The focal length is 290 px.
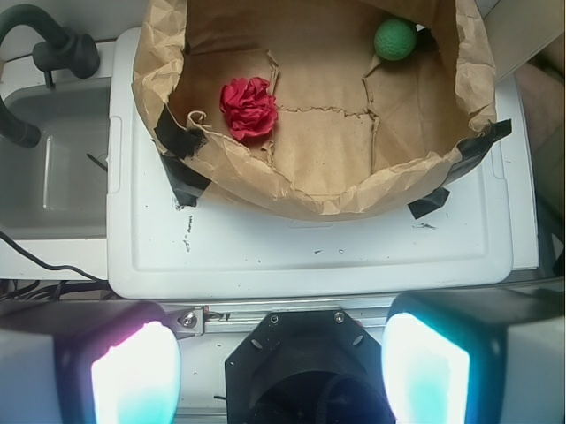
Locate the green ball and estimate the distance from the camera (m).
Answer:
(395, 40), 0.263 m

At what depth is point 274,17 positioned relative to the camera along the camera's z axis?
0.928 ft

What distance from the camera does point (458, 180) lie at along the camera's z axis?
0.295m

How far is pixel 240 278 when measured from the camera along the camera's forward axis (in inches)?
11.42

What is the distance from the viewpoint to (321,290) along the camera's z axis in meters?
0.286

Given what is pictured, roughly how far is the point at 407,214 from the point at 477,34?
164mm

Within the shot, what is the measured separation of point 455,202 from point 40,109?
479 millimetres

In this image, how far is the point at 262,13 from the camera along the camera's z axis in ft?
0.912

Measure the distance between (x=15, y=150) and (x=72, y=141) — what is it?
7.7 centimetres

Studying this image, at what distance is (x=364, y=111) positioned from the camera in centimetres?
29.9

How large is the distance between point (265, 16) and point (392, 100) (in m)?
0.154

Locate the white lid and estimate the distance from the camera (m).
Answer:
(309, 256), 0.291 m

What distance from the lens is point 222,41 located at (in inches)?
11.91

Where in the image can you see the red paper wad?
(248, 106)

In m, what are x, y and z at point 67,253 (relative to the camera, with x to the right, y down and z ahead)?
(-0.218, 0.041, 0.304)

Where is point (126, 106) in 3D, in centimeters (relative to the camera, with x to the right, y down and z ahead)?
(-15.4, -12.0, 30.9)

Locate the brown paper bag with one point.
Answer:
[301,189]

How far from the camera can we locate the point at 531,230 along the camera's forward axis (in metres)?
0.289
